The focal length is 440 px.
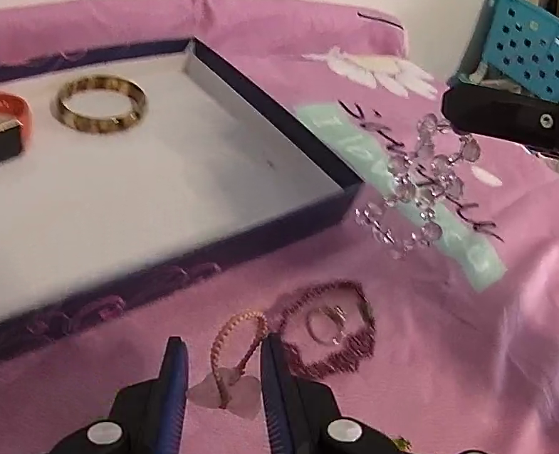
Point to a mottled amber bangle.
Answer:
(102,105)

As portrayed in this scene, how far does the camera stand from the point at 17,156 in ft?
0.697

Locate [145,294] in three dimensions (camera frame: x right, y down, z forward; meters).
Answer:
(-0.055, 0.028, 0.174)

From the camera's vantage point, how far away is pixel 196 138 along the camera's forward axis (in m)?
0.275

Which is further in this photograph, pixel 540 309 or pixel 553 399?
pixel 540 309

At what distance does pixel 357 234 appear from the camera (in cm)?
25.8

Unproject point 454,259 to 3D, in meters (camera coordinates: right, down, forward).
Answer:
(0.115, 0.020, 0.270)

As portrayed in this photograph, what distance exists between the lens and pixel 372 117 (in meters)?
0.373

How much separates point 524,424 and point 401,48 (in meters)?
0.548

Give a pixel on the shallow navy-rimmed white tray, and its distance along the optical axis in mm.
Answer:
(47, 235), 188 mm

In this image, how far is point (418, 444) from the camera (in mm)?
174

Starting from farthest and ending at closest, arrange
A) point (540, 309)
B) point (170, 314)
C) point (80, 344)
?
point (540, 309)
point (170, 314)
point (80, 344)

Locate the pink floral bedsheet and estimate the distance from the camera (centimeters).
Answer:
[467, 405], 19.5 centimeters

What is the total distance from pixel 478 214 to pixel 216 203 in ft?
0.691

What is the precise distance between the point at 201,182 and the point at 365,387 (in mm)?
143

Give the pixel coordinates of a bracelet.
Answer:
(421,185)

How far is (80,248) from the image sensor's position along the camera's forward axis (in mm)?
189

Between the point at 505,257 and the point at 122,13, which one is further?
the point at 122,13

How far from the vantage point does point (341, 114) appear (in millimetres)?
358

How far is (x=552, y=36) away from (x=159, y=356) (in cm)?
86.6

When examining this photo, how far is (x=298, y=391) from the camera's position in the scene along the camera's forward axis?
94 millimetres
